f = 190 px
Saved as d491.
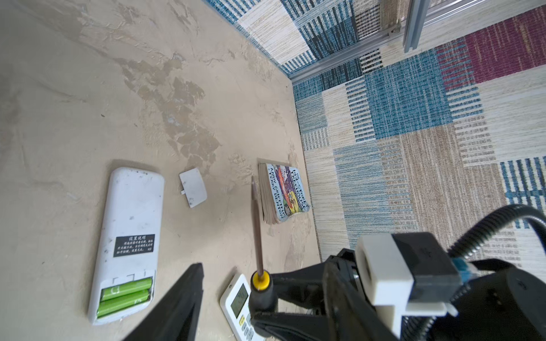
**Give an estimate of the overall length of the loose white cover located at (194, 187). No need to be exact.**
5 cm.

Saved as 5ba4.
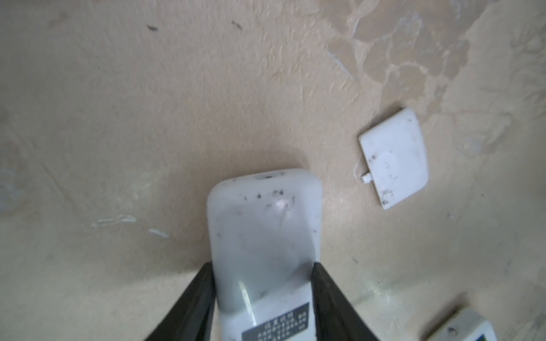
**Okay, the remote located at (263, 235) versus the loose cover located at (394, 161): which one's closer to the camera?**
The remote.

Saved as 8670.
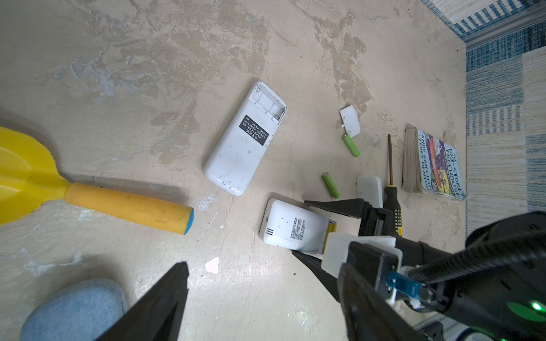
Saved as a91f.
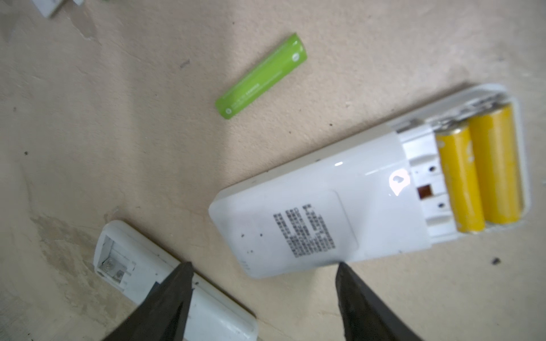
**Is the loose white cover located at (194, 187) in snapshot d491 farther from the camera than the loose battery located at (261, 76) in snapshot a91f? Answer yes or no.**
Yes.

